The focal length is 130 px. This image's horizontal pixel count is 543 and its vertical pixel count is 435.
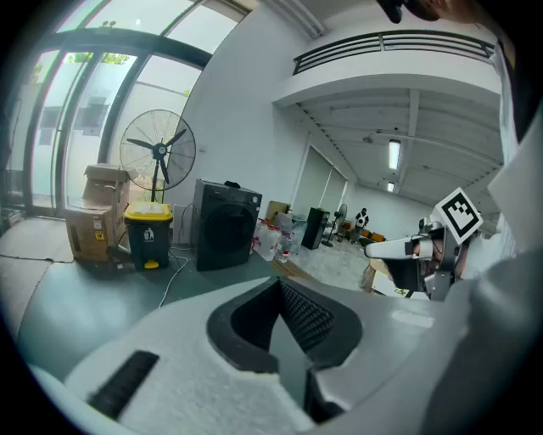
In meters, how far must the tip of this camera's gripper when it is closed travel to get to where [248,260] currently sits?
1.591

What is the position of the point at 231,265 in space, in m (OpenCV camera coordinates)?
(-0.480, 0.561, 1.335)

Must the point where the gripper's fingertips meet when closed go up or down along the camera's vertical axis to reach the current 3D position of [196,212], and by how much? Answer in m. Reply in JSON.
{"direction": "up", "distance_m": 0.077}

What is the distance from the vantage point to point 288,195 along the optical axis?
2757 millimetres

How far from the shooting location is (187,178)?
142.1 cm

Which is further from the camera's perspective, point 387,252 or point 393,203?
point 393,203

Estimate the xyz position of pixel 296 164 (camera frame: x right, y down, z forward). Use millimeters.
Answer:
(473, -1084, 2598)

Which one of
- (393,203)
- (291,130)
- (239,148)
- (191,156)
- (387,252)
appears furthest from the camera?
(393,203)

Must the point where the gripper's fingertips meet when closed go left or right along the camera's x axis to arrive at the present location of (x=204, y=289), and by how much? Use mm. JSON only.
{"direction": "left", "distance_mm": 606}

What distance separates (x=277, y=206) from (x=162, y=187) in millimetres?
1937

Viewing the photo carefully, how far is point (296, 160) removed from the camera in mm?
2570

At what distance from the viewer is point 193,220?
1228 millimetres

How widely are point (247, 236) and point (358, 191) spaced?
5980mm

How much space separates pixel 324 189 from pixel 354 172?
2091 millimetres

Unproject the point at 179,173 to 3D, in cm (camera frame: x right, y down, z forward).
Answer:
(-104.0, -45.6, 118.3)

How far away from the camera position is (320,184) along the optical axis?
374.4 centimetres

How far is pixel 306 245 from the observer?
3.220 m

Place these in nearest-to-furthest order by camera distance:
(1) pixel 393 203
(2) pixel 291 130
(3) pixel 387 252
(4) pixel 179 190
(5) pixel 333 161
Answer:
(3) pixel 387 252 → (4) pixel 179 190 → (2) pixel 291 130 → (5) pixel 333 161 → (1) pixel 393 203

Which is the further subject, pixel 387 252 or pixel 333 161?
pixel 333 161

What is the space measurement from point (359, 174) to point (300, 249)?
420.8 cm

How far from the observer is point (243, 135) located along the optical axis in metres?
1.698

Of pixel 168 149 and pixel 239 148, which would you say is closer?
pixel 168 149

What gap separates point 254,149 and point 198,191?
1210mm

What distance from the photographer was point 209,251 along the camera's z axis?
3.662ft

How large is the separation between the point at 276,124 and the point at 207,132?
1.186 m

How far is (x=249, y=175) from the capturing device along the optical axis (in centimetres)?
199.6

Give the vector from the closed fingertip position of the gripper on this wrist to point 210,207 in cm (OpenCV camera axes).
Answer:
(-53.9, -11.7, 89.7)
